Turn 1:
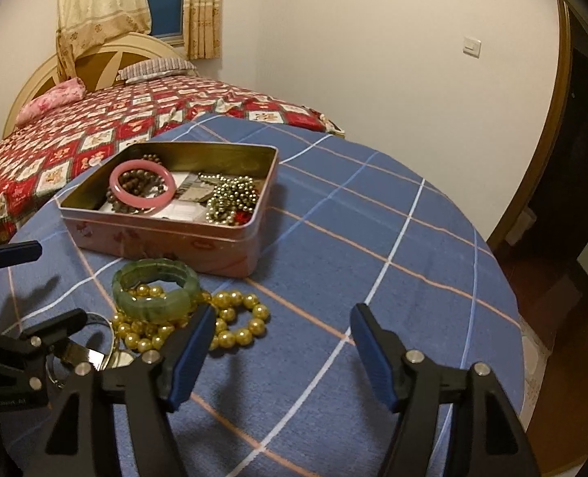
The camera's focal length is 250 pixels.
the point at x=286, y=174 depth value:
0.31 m
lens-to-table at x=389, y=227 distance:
0.25 m
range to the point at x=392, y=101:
1.19 m
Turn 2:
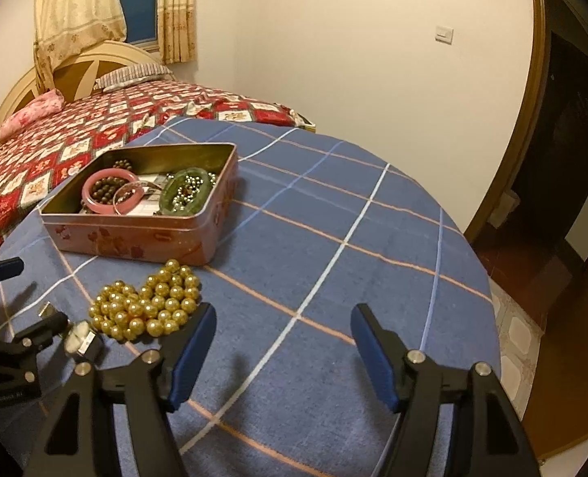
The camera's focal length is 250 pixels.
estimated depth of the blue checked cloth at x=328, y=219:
0.25 m
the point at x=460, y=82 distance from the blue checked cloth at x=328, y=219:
1.16 m
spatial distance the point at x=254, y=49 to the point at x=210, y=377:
2.39 m
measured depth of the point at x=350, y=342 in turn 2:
0.15 m
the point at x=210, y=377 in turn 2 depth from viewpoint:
0.13 m
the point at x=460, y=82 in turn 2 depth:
0.79 m
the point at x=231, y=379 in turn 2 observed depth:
0.13 m
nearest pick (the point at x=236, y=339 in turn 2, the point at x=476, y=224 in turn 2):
The point at x=236, y=339 in turn 2
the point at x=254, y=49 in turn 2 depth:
1.71 m
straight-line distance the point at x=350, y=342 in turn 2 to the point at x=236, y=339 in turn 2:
0.08 m
